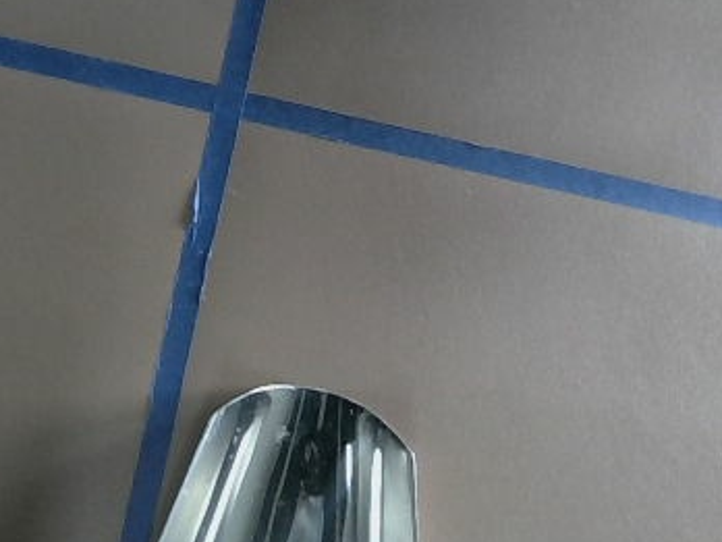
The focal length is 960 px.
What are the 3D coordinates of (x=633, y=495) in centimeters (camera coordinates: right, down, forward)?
(10.0, 8.2, 35.1)

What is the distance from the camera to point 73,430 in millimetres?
324

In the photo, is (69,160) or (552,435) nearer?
(69,160)

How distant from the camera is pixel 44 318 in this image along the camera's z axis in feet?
1.06

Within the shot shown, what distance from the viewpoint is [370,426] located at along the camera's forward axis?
1.071 ft

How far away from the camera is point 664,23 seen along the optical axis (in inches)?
14.02

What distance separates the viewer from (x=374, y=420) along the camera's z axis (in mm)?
329

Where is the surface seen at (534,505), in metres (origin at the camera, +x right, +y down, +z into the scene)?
(0.063, 0.085, 0.346)

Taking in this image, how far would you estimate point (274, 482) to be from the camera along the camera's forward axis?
0.31m

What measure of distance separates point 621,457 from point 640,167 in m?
0.11

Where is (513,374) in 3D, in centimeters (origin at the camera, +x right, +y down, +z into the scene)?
(5.5, 3.7, 34.6)

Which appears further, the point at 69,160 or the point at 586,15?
the point at 586,15

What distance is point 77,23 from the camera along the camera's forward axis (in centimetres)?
32.7

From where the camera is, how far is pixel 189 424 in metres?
0.33

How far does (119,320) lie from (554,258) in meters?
0.16

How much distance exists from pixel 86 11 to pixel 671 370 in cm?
24.3

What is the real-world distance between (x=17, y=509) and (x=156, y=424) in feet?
0.18

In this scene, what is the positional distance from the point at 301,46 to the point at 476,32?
0.206ft

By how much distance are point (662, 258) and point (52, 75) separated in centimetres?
22.5

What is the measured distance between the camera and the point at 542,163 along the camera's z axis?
13.72 inches
